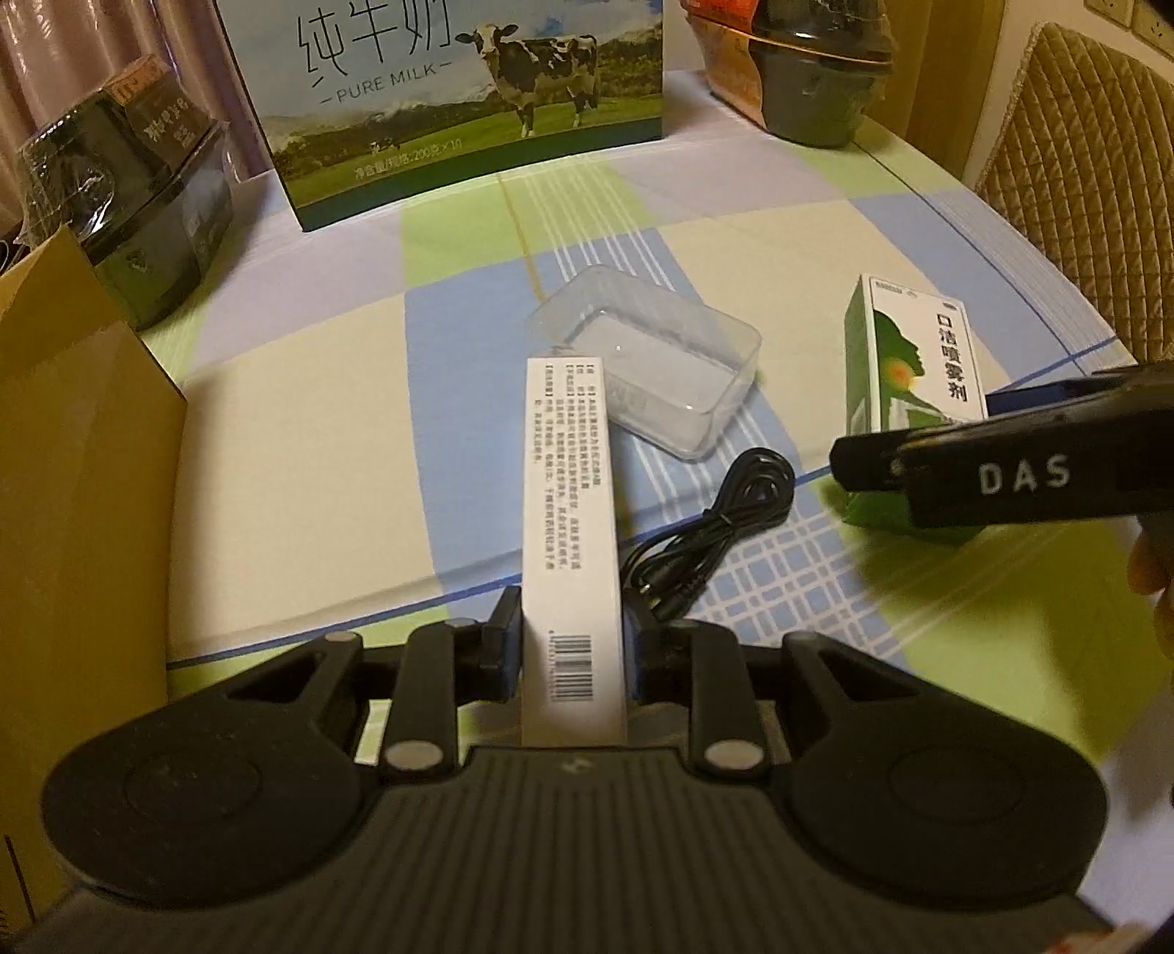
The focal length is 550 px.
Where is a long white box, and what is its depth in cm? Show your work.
Pixel: (565, 470)
Edges: (522, 551), (618, 551)
Apparent size = 618 - 522 = 96 px
Actual size ≈ 2.5 cm
Distance = focal length × actual size / apparent size = 550 × 2.5 / 96 = 14.3 cm
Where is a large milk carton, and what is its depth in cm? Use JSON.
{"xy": [456, 110], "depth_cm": 29.3}
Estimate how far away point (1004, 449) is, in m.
0.08
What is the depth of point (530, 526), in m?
0.15
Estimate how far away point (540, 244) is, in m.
0.29
